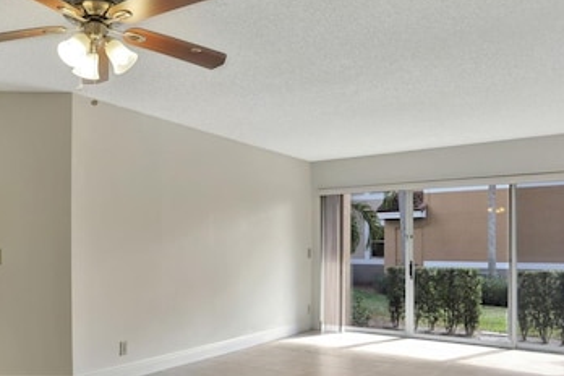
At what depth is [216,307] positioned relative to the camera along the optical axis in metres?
5.67

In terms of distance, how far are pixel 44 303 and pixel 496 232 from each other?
18.0ft

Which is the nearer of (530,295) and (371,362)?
(371,362)

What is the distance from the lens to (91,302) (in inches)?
164

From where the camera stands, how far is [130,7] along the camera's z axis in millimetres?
2170

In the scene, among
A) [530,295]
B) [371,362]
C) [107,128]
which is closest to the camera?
[107,128]

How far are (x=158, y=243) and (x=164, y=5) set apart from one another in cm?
319

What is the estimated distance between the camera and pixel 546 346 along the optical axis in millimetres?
6440

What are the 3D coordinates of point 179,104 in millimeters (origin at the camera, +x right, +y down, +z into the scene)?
(-969, -758, 4619)

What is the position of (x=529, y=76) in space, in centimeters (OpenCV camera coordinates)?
(182, -80, 426)

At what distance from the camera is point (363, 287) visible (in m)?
7.56

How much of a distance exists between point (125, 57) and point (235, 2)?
2.36 ft

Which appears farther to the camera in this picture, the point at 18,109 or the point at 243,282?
the point at 243,282

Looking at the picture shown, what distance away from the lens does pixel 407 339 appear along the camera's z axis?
7030 mm

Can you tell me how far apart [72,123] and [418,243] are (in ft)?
16.3

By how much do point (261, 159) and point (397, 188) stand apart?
6.39ft

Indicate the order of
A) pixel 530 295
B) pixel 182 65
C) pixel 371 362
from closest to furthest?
pixel 182 65, pixel 371 362, pixel 530 295

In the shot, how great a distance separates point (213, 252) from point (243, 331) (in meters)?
1.17

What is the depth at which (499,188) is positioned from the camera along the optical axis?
6842 millimetres

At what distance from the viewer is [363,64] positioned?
12.6 ft

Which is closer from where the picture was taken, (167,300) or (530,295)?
(167,300)

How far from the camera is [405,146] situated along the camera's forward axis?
22.7ft

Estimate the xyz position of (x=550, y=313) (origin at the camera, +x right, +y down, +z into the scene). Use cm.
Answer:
(317, 156, 650)
